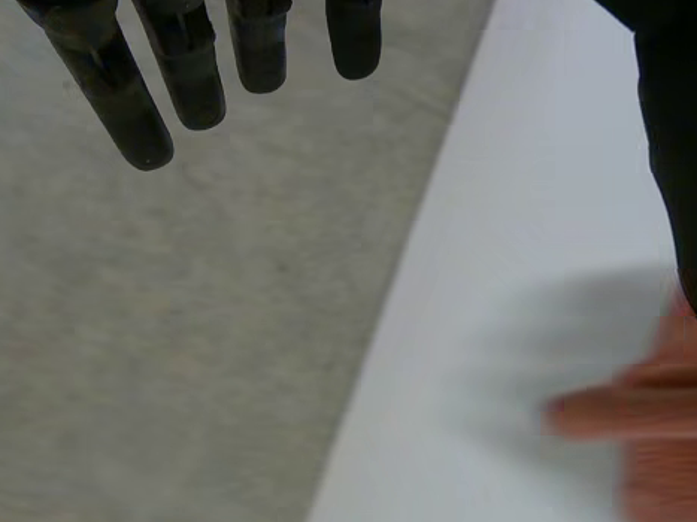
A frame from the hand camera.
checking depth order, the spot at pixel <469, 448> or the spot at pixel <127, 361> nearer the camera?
the spot at pixel <469, 448>
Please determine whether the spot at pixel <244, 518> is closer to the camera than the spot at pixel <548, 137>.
no
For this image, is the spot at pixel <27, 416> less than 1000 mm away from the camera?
yes
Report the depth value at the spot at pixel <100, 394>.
~479 mm
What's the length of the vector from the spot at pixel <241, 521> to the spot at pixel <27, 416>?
~193 mm
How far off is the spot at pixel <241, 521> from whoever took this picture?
~496 mm
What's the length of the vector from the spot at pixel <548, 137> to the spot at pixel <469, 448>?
~194 mm
